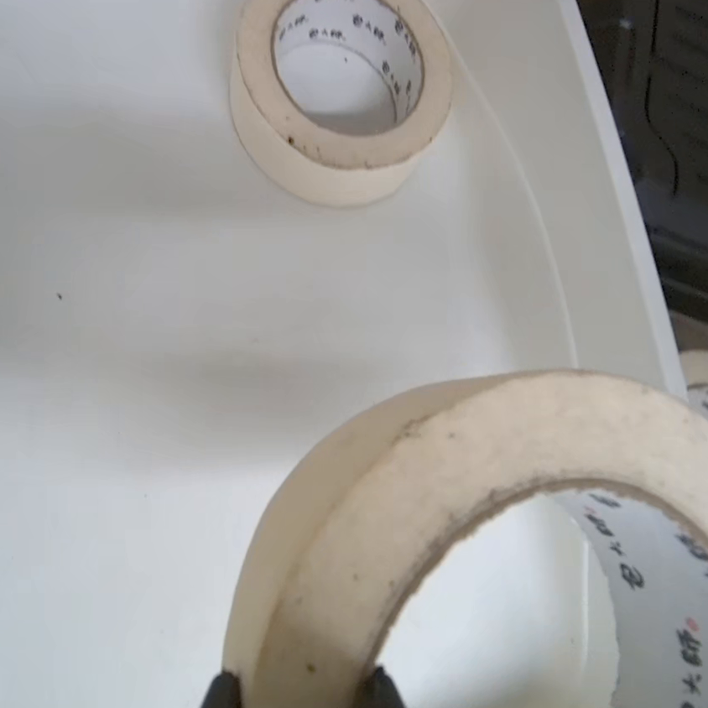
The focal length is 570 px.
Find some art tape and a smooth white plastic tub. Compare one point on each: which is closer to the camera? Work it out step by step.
Art tape: pixel (338, 65), depth ≈ 32.4 cm
Smooth white plastic tub: pixel (36, 337), depth ≈ 26.4 cm
Compare the depths: 26.4 < 32.4
Answer: smooth white plastic tub
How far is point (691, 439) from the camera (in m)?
0.10
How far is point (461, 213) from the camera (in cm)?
32.2
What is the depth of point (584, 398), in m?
0.10
